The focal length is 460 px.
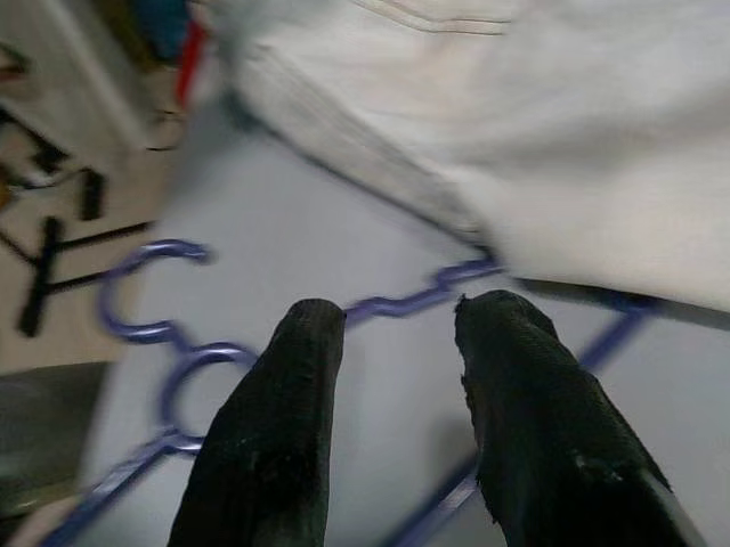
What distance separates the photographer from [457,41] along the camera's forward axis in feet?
0.660

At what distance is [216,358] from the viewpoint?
0.582 ft

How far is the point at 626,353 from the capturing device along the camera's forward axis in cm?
15.5

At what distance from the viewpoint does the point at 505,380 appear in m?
0.072

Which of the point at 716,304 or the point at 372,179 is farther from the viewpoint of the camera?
the point at 372,179

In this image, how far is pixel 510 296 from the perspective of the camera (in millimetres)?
91

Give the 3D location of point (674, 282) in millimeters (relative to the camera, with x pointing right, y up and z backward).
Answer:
(96, -5, -141)

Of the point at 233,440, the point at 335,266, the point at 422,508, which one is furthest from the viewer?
the point at 335,266

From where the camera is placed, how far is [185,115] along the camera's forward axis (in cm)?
29.0

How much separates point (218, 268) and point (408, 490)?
0.124m

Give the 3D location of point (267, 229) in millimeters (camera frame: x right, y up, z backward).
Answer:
(-45, 17, -217)

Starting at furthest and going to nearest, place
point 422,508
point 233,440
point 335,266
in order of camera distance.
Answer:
point 335,266 → point 422,508 → point 233,440

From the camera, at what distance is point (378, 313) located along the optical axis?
179 millimetres

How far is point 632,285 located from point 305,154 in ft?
0.531

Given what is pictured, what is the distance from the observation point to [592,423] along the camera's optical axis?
6.0cm

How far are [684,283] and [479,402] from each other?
0.099m

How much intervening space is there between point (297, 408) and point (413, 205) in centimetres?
14.4

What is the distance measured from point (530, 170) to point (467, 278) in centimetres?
4.8

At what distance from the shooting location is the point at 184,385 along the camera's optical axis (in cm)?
17.2

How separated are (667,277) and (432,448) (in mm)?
91

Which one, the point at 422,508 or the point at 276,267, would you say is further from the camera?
the point at 276,267

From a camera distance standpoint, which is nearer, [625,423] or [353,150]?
[625,423]

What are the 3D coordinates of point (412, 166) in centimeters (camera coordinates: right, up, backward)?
(1.9, 4.0, -18.5)
